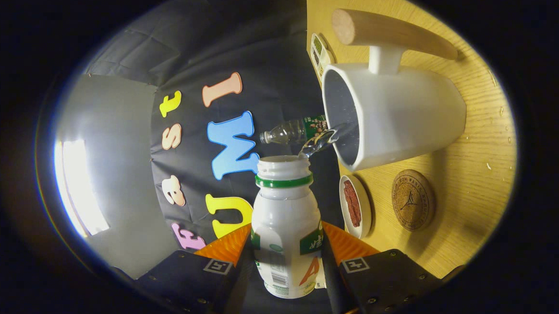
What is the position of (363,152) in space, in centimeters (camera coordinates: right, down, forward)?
(3.7, -0.3, 6.3)

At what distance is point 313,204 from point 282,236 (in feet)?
0.108

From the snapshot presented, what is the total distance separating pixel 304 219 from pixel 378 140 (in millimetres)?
71

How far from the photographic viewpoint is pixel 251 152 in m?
0.798

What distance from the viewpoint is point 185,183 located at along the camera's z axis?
885mm

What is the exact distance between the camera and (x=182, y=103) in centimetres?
92.0

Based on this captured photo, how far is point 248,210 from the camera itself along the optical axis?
2.542 feet

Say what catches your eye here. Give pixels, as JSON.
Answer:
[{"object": "round wooden handle", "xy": [391, 32]}, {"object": "wooden table", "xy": [477, 183]}]

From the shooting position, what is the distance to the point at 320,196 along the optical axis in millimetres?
696

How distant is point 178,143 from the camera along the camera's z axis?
91.6 centimetres

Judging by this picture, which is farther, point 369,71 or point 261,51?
point 261,51

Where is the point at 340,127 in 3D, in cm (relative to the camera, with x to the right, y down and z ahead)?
(4.7, -2.6, 11.4)

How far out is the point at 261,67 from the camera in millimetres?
790

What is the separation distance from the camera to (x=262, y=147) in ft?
2.576

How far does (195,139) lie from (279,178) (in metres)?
0.955

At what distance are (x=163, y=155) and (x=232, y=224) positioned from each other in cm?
77.7

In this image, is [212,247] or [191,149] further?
[191,149]

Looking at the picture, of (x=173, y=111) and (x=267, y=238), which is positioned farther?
(x=173, y=111)
